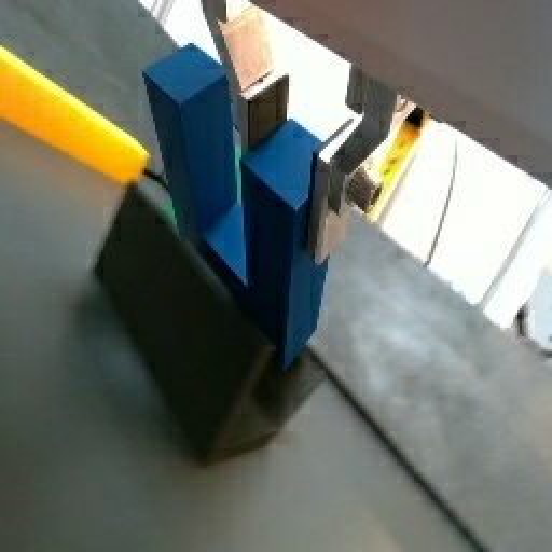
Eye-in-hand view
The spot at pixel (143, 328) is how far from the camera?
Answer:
6.8 inches
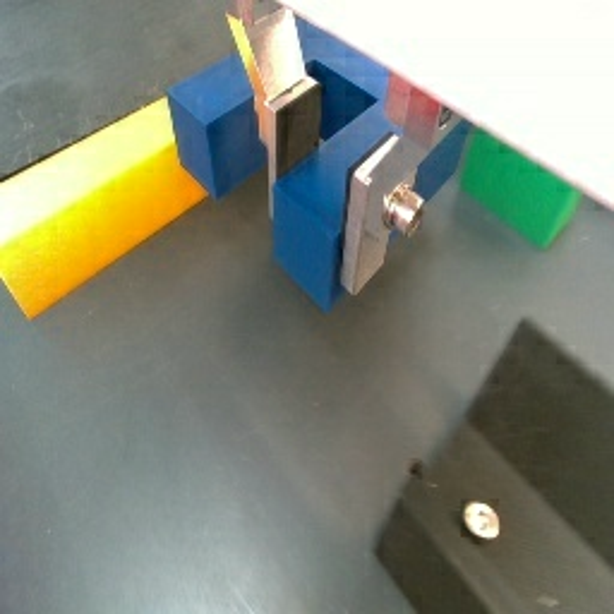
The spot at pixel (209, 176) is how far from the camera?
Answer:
7.1 inches
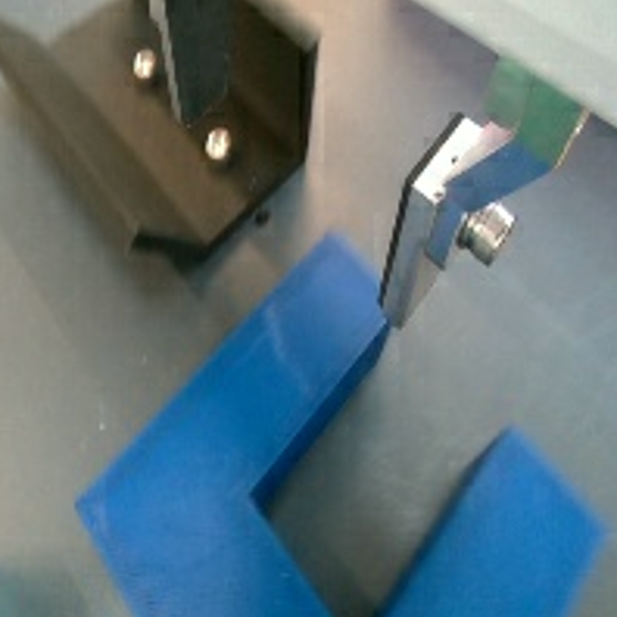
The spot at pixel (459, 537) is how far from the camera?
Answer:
5.1 inches
